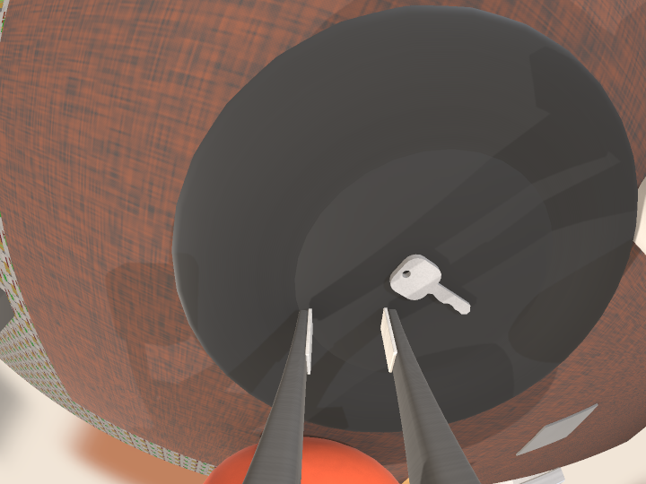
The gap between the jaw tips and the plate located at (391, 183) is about 70mm.
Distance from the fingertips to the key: 41mm.
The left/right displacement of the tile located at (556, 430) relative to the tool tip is 314mm right.
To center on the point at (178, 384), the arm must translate left.
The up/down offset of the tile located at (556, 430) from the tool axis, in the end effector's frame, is 253mm down.
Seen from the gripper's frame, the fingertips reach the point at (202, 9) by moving 58mm left, 140mm up and 7mm forward.
